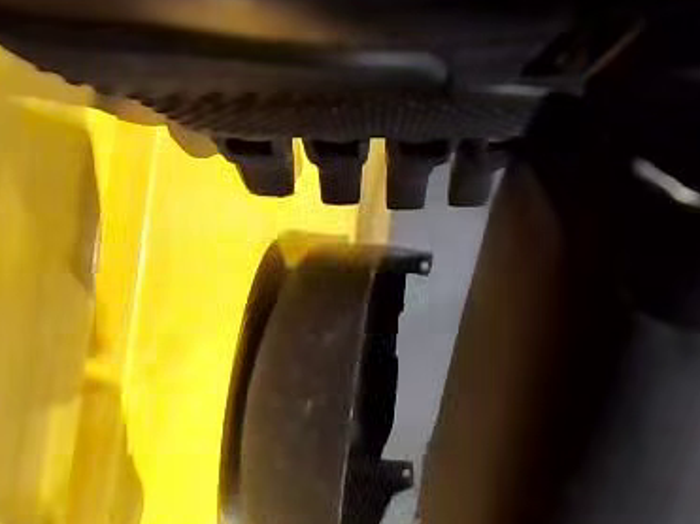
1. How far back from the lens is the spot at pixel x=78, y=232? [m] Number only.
0.104
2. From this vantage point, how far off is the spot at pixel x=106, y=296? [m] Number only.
0.108
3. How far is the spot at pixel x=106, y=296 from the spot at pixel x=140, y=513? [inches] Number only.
2.2
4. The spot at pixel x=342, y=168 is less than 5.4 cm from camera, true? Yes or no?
No
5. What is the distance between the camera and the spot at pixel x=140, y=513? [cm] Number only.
12.9
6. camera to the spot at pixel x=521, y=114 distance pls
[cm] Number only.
6.2
